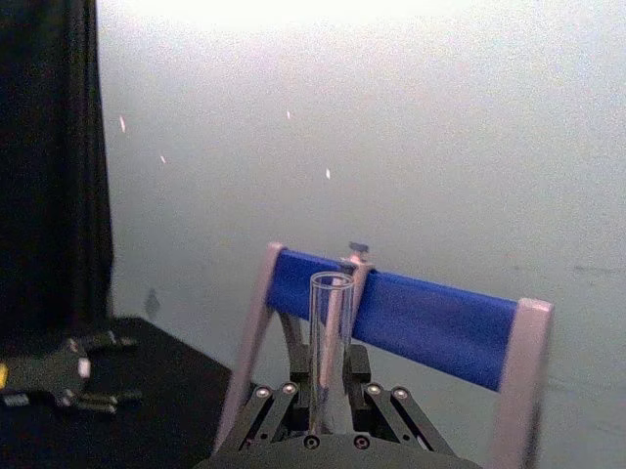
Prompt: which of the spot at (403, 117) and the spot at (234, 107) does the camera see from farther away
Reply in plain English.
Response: The spot at (234, 107) is the farther one.

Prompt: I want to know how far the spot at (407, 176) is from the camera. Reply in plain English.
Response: Somewhere near 18.1 inches.

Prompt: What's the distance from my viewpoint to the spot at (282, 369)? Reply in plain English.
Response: The camera is 24.6 inches from the spot at (282, 369).

